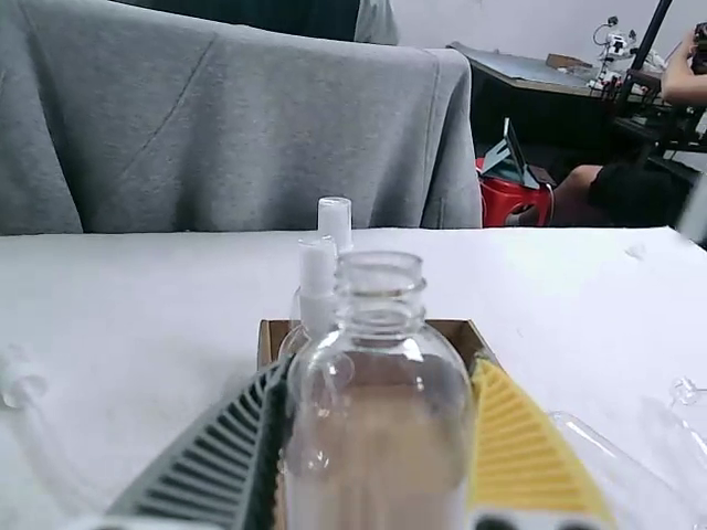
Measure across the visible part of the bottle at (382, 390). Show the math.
Real size ~ 4.2 cm
Edges: (288, 390), (470, 390)
Apparent size = 470 - 288 = 182 px
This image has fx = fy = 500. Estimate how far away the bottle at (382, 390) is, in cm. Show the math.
Distance from the camera = focal length * real size / apparent size = 500 * 4.2 / 182 = 11.5 cm
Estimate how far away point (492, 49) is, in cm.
223.3
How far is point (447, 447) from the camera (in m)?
0.110
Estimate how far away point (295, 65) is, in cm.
43.7
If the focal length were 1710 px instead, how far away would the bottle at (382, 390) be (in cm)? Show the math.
Distance from the camera = focal length * real size / apparent size = 1710 * 4.2 / 182 = 39.5 cm
